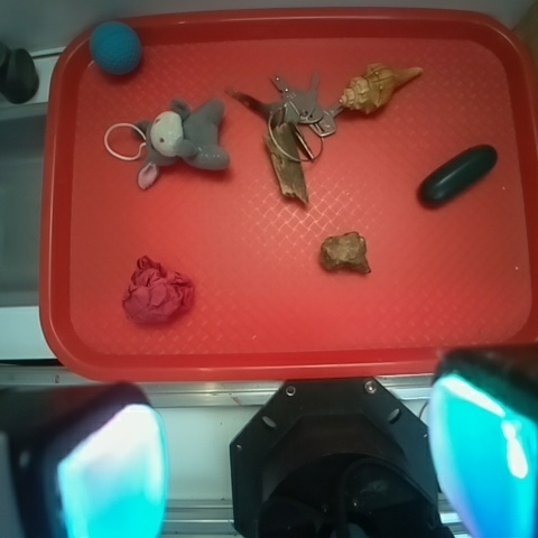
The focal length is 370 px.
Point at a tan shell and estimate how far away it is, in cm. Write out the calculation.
Location: (379, 83)
Opposite edges: (367, 70), (391, 99)
Apparent size = √((391 − 367)² + (99 − 70)²) = 38 px
Physical size ≈ 3.3 cm
Distance = focal length × physical size / apparent size = 370 × 3.3 / 38 = 32.1 cm
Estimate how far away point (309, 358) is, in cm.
29.8
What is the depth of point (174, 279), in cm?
29.8
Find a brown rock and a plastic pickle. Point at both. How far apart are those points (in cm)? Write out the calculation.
Brown rock: at (344, 252), depth ≈ 29.7 cm
Plastic pickle: at (457, 175), depth ≈ 30.5 cm
Difference across the image ≈ 11.6 cm
Depth difference = 30.5 − 29.7 = 0.8 cm
Distance = √(difference across the image² + depth difference²) = √(11.6² + 0.8²) = 11.6 cm
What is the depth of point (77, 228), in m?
0.312
